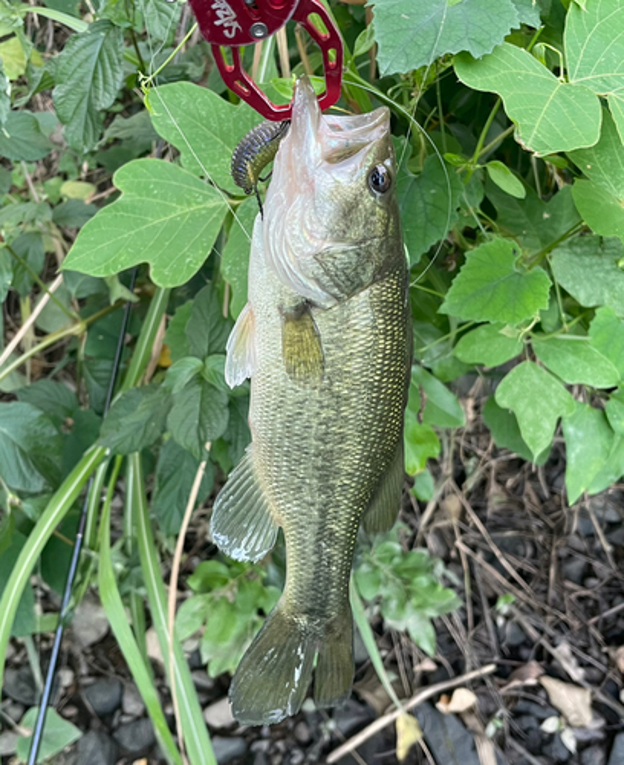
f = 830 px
The true length of the fish, not its pixel size, is 331 mm.
The fish has a width of 97 mm.
The breadth of the black soft plastic lure is about 18 mm.
